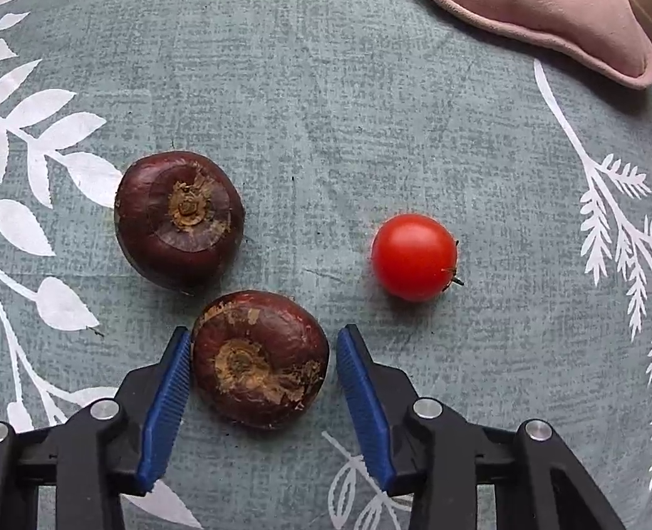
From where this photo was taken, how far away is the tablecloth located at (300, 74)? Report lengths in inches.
Looks like 5.5 in.
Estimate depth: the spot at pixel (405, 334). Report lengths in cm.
13.0 cm.
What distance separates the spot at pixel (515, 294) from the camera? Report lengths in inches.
Maybe 5.4 in.
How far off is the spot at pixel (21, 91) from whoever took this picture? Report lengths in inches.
Looks like 4.9 in.
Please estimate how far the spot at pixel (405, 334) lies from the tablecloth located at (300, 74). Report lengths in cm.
roughly 10.6 cm
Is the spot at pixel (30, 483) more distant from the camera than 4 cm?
yes
